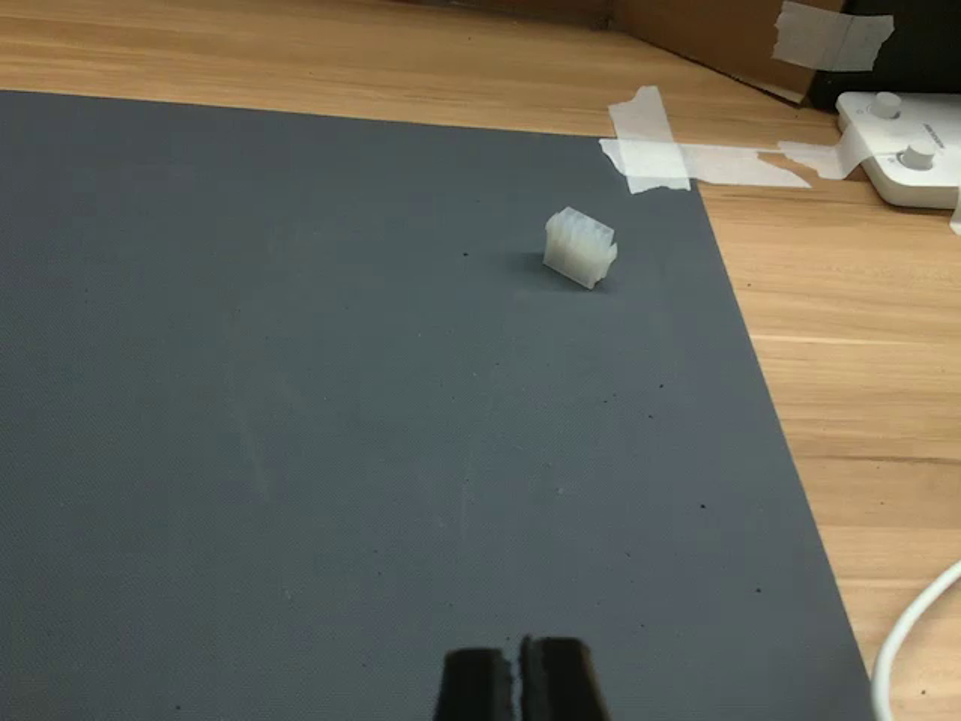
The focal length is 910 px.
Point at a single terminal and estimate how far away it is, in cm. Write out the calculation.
Position in the image: (581, 248)
Edges: (546, 230), (610, 264)
Apparent size = √((610 − 546)² + (264 − 230)²) = 72 px
Actual size ≈ 3.1 cm
Distance from the camera = focal length × actual size / apparent size = 910 × 3.1 / 72 = 39.2 cm
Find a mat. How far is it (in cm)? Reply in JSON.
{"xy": [332, 422], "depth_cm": 31.1}
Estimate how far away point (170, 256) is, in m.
0.360
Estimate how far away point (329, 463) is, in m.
0.299
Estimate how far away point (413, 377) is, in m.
0.330
